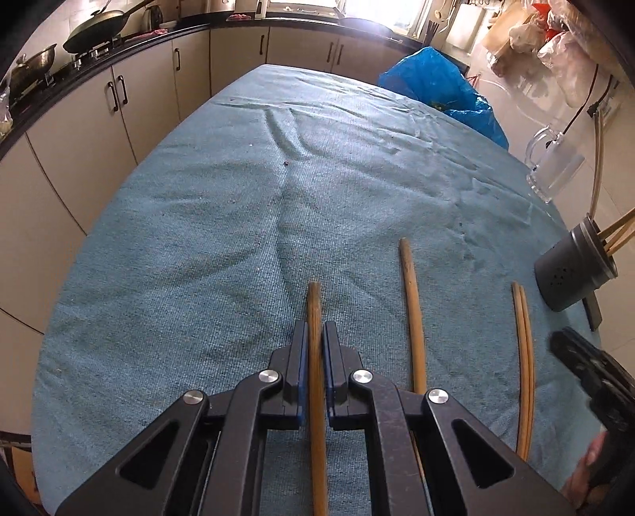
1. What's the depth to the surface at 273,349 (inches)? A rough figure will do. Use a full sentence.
Relative to the camera, the surface at 273,349 sits at a depth of 5 in.
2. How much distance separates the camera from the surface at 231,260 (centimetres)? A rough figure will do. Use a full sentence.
From the lens, the surface at 231,260 is about 14 cm away.
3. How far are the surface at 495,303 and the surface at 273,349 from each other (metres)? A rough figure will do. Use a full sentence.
The vector from the surface at 495,303 to the surface at 273,349 has a length of 0.18 m.
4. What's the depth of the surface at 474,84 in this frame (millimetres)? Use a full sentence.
The surface at 474,84 is at a depth of 761 mm.
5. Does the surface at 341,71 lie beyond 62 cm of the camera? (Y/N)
Y
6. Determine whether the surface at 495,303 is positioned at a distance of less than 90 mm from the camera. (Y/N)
N
